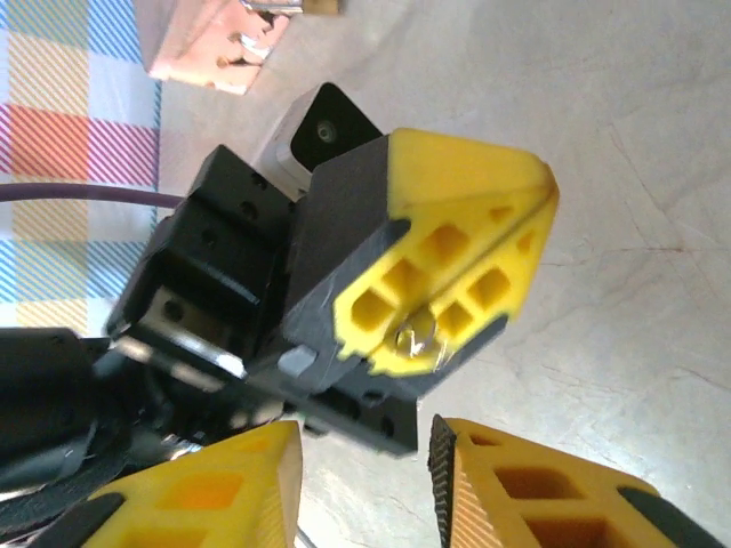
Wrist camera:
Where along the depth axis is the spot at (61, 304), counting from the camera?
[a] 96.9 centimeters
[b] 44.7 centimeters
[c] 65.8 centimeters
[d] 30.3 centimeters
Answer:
[c]
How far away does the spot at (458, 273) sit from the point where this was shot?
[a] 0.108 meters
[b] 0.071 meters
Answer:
[a]
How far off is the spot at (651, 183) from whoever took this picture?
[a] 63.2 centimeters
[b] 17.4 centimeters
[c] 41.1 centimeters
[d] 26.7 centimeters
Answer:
[b]
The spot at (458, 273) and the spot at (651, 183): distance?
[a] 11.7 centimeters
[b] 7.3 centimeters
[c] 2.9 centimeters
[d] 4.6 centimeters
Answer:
[a]
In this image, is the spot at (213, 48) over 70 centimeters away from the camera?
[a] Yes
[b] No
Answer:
[b]
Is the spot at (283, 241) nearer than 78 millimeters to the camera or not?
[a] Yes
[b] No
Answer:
[b]
